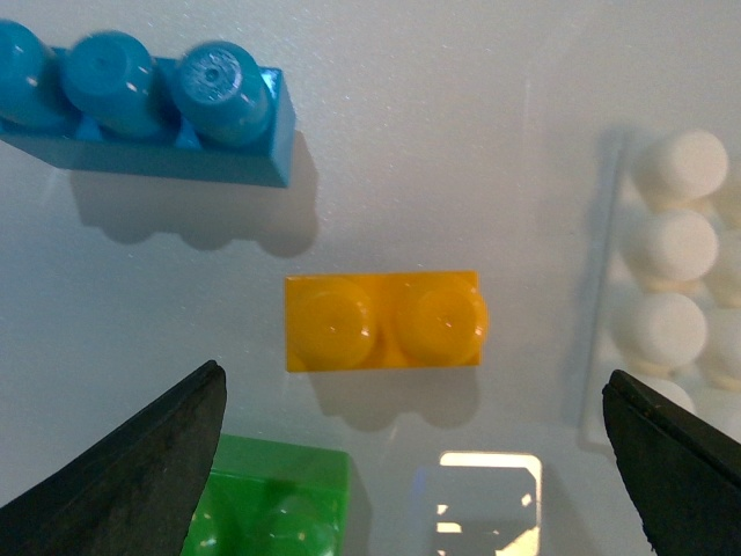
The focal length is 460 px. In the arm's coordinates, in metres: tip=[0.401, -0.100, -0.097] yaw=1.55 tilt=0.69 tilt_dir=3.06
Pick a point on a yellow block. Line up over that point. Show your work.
Yellow block: at (384, 321)
Going straight down, the gripper lands at: (389, 374)
Offset right in the image: about -0.001 m
Offset up in the image: about 0.016 m
Image right, in the arm's axes = (cos(yaw), sin(yaw)) = (cos(1.55), sin(1.55)) = (0.021, 1.000)
Image up, in the arm's axes = (-sin(yaw), cos(yaw)) = (-1.000, 0.021)
Move = offset right * image right + offset up * image up = -0.001 * (0.021, 1.000) + 0.016 * (-1.000, 0.021) = (-0.016, -0.001) m
Target = tip + move = (0.401, -0.100) + (-0.016, -0.001) = (0.385, -0.101) m
Distance to move = sqrt((-0.016)^2 + (-0.001)^2) = 0.016 m
Lined up to begin with (within 0.02 m)? 0.016 < 0.02, so yes
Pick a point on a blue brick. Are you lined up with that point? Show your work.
Blue brick: at (145, 103)
Going straight down, the gripper lands at: (389, 374)
Offset right in the image: about -0.076 m
Offset up in the image: about 0.078 m
Image right, in the arm's axes = (cos(yaw), sin(yaw)) = (cos(1.55), sin(1.55)) = (0.021, 1.000)
Image up, in the arm's axes = (-sin(yaw), cos(yaw)) = (-1.000, 0.021)
Move = offset right * image right + offset up * image up = -0.076 * (0.021, 1.000) + 0.078 * (-1.000, 0.021) = (-0.080, -0.074) m
Target = tip + move = (0.401, -0.100) + (-0.080, -0.074) = (0.321, -0.174) m
Distance to move = sqrt((-0.080)^2 + (-0.074)^2) = 0.109 m
Lined up (within 0.02 m)? 0.109 >= 0.02, so no
